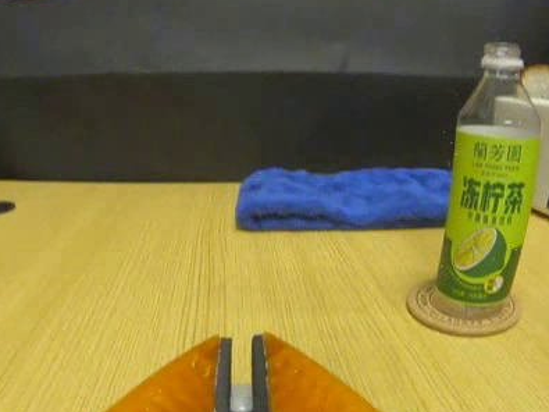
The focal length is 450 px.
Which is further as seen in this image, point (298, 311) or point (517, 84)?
point (298, 311)

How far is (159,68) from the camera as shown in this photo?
576mm

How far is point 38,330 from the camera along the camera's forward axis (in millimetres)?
262

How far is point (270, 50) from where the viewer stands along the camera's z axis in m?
0.58

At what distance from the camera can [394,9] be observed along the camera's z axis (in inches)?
22.42

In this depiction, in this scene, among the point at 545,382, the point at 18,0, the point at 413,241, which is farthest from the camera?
the point at 18,0

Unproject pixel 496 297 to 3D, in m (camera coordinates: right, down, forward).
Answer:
(0.155, 0.075, 0.278)

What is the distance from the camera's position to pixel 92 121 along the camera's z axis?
1.962 ft

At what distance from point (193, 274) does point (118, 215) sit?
0.610ft

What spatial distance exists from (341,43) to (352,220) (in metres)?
0.29

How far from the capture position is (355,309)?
0.32 metres

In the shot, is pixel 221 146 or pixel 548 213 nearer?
pixel 548 213

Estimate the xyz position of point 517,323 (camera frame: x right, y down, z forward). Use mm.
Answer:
(177, 101, 280)

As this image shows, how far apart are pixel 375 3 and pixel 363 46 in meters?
0.08

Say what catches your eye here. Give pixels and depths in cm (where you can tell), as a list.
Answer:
- round coaster (459, 327): 27.9 cm
- green-labelled water bottle (489, 208)
- teapot lid (239, 402)

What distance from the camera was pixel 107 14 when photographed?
55.7cm

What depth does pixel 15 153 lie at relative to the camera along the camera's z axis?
0.61 metres

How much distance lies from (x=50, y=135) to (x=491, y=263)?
0.61 m
